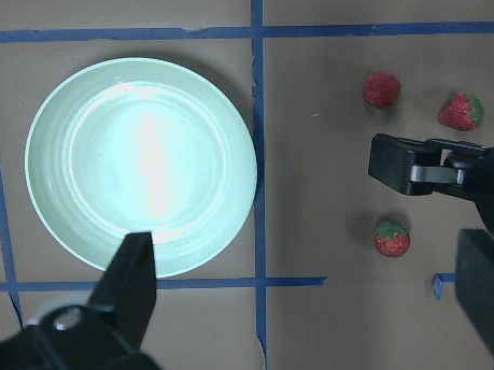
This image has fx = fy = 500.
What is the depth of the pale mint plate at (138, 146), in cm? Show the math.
Real size ≈ 19.6 cm
Opposite edges: (26, 151), (255, 180)
Size in pixels = √((255 − 26)² + (180 − 151)²) = 231 px
Depth = focal length × real size / size in pixels = 500 × 19.6 / 231 = 42.4 cm
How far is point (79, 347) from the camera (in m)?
0.091
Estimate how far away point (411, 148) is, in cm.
30.4
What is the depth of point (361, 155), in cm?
45.5
